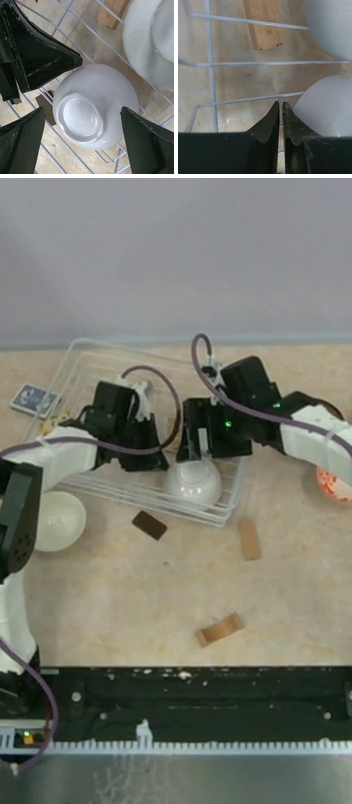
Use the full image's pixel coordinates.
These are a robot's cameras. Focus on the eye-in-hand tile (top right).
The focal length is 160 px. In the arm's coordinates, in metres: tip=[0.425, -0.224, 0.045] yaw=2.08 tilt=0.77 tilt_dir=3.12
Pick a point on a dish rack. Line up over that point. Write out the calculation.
Dish rack: at (269, 63)
Going straight down, the gripper lands at: (270, 98)
Gap right in the image ~ -0.001 m
Gap up in the image ~ 0.037 m
Image right, in the arm's axes = (cos(yaw), sin(yaw)) = (cos(2.08), sin(2.08)) = (-0.487, 0.873)
Image up, in the arm's axes = (-sin(yaw), cos(yaw)) = (-0.873, -0.487)
Move = gap right * image right + gap up * image up = -0.001 * (-0.487, 0.873) + 0.037 * (-0.873, -0.487) = (-0.032, -0.019) m
Goal = tip + move = (0.425, -0.224) + (-0.032, -0.019) = (0.393, -0.243) m
Distance to move = sqrt((-0.032)**2 + (-0.019)**2) = 0.037 m
Lined up before moving (within 0.02 m)? 0.037 >= 0.02, so no
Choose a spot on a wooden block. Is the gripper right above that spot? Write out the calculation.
Wooden block: at (264, 18)
Going straight down, the gripper lands at: (270, 98)
Gap right in the image ~ -0.013 m
Gap up in the image ~ 0.076 m
Image right, in the arm's axes = (cos(yaw), sin(yaw)) = (cos(2.08), sin(2.08)) = (-0.487, 0.873)
Image up, in the arm's axes = (-sin(yaw), cos(yaw)) = (-0.873, -0.487)
Move = gap right * image right + gap up * image up = -0.013 * (-0.487, 0.873) + 0.076 * (-0.873, -0.487) = (-0.060, -0.048) m
Goal = tip + move = (0.425, -0.224) + (-0.060, -0.048) = (0.365, -0.272) m
Distance to move = sqrt((-0.060)**2 + (-0.048)**2) = 0.077 m
Lined up (within 0.02 m)? 0.077 >= 0.02, so no
